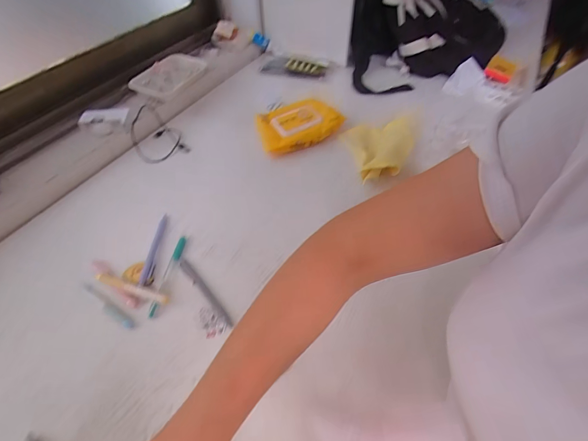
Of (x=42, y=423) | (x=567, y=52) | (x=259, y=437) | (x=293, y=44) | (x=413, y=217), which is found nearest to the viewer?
(x=413, y=217)

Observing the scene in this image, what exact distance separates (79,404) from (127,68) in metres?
0.712

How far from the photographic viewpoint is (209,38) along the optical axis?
919 mm

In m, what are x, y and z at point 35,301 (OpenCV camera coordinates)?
(-0.360, 0.113, 0.446)

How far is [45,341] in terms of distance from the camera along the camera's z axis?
0.408 metres

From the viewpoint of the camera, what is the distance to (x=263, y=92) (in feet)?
2.761

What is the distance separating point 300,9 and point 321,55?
1.114 ft

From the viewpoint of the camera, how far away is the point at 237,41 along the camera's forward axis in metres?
0.875

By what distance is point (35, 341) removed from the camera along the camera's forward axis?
1.343 feet

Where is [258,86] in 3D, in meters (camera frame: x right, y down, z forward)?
(-0.095, -0.354, 0.848)

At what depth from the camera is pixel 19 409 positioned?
35.8 cm

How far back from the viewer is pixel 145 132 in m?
0.681

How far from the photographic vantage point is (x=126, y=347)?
1.327 feet

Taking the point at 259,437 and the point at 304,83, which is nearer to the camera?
the point at 259,437

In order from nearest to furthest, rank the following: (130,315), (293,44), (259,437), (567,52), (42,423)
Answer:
(259,437), (42,423), (130,315), (293,44), (567,52)

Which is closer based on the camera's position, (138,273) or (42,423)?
(42,423)

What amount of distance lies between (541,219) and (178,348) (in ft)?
1.296

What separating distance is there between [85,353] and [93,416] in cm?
7.5

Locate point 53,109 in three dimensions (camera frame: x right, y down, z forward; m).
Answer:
(-0.478, -0.221, 0.638)

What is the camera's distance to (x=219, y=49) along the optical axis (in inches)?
34.80

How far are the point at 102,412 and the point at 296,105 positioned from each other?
0.604m

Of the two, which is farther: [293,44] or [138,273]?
[293,44]

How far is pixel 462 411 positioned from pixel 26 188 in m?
0.693
